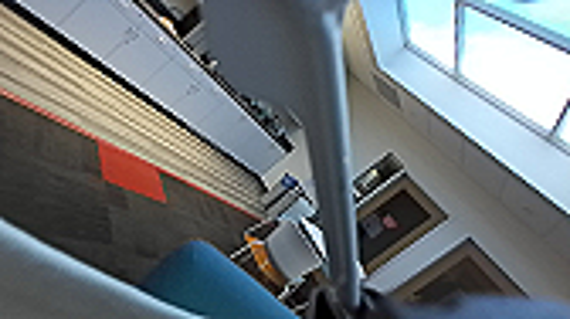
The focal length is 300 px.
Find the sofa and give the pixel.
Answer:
[212, 279]

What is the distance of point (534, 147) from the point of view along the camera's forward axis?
381.3 cm

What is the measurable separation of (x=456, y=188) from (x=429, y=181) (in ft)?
1.35

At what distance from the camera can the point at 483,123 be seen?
4146 millimetres

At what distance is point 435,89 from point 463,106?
0.48 m

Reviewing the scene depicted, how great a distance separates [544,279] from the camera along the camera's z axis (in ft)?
13.41

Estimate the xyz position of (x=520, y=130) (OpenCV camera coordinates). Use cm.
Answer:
(312.6, -48.7, 394.9)

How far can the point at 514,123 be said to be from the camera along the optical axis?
13.137 feet

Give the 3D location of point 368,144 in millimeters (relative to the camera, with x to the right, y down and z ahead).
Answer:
(1641, -448, 5746)

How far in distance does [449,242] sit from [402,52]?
10.353ft

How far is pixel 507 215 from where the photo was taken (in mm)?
4517

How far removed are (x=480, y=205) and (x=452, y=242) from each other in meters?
0.73

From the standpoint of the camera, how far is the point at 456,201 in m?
4.83

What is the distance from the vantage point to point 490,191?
465.0 centimetres

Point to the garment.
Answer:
(52,286)

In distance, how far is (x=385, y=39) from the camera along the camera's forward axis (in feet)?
16.31
